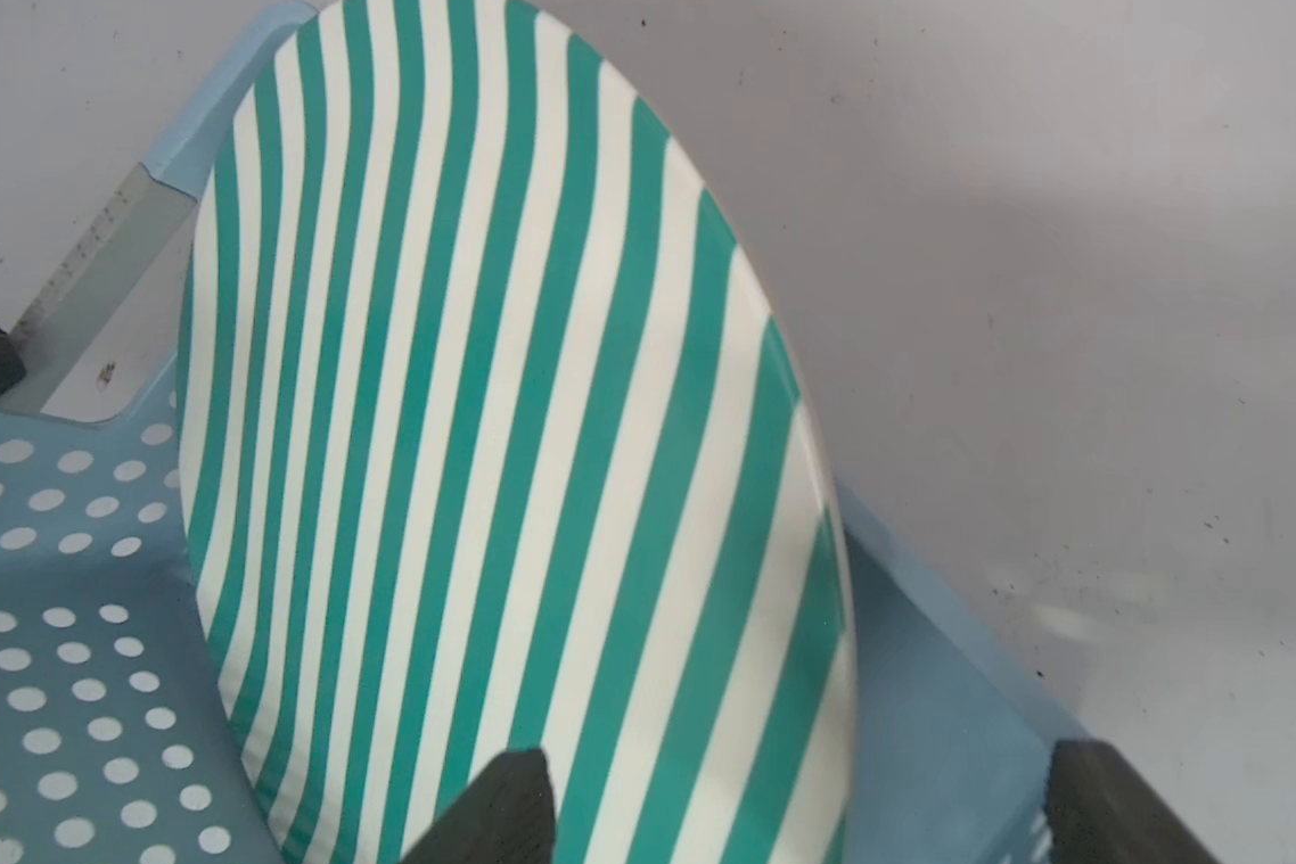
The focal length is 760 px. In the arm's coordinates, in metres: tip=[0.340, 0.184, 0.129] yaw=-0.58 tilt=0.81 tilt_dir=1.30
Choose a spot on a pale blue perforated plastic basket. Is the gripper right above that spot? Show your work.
Pale blue perforated plastic basket: pixel (99, 858)
Going straight down, the gripper lands at: (792, 722)
Offset right in the image ≈ -0.200 m
Offset up in the image ≈ -0.047 m
Image right, in the arm's axes = (cos(yaw), sin(yaw)) = (cos(-0.58), sin(-0.58)) = (0.836, -0.548)
Image up, in the arm's axes = (-sin(yaw), cos(yaw)) = (0.548, 0.836)
Move = offset right · image right + offset up · image up = -0.200 · (0.836, -0.548) + (-0.047) · (0.548, 0.836) = (-0.193, 0.070) m
New position = tip + move = (0.340, 0.184) + (-0.193, 0.070) = (0.147, 0.254) m
Distance to move = √((-0.193)² + 0.070²) = 0.205 m
Lined up (within 0.02 m)? 0.205 ≥ 0.02, so no
